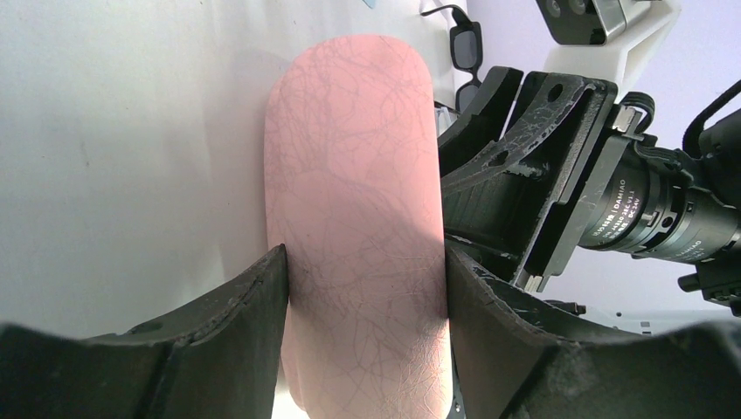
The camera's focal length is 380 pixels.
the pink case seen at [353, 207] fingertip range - 2.8 centimetres.
